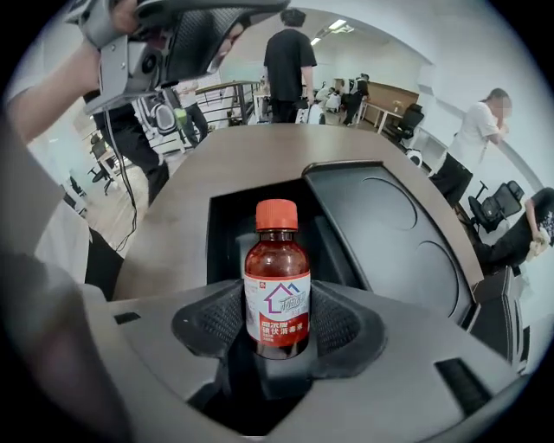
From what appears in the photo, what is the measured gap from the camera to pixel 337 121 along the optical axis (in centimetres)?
307.0

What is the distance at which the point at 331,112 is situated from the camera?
3.78m

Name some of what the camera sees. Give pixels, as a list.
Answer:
- small amber bottle (277, 290)
- open black box (227, 226)
